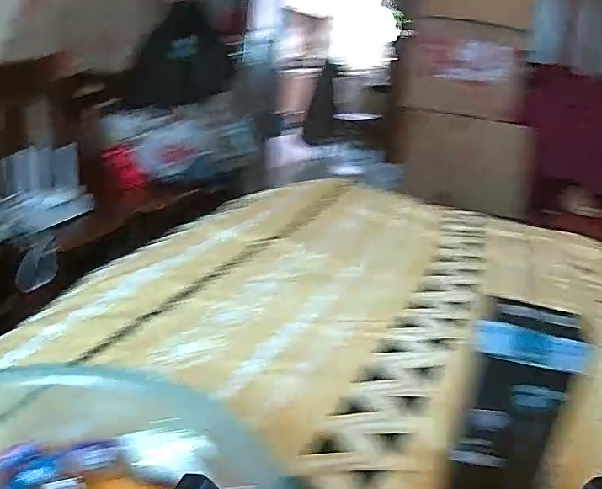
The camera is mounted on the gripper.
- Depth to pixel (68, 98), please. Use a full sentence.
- The distance from the camera to pixel (68, 98) is 1.73 m.
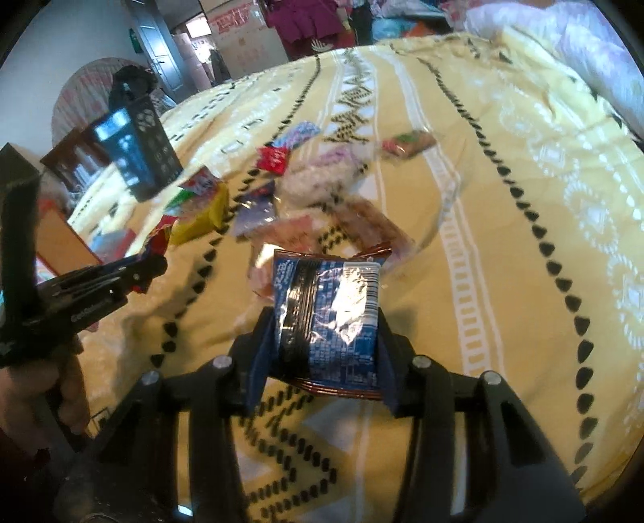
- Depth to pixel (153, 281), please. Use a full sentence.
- The distance from the camera to pixel (153, 281) is 0.24 m.
